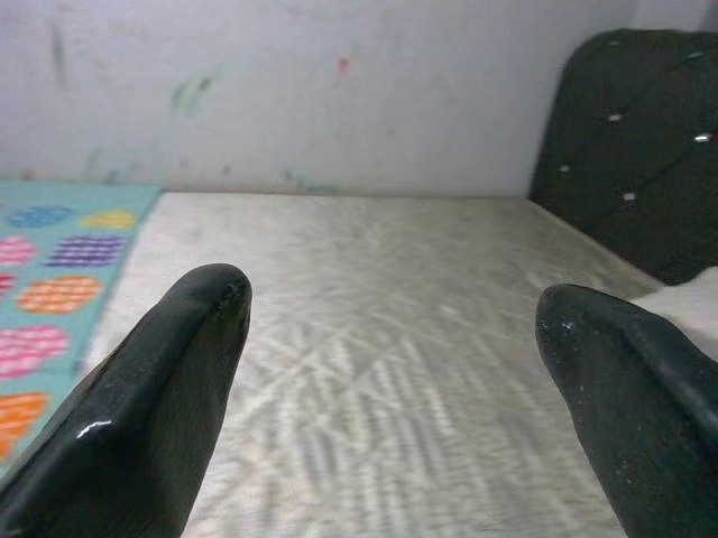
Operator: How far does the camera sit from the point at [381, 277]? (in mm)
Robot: 981 mm
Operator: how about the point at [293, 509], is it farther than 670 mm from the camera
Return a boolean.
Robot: false
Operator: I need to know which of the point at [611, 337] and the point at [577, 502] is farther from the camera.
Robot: the point at [577, 502]
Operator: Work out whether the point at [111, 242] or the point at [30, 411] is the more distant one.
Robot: the point at [111, 242]
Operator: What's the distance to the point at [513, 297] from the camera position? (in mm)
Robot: 974 mm
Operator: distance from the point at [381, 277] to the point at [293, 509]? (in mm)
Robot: 553 mm
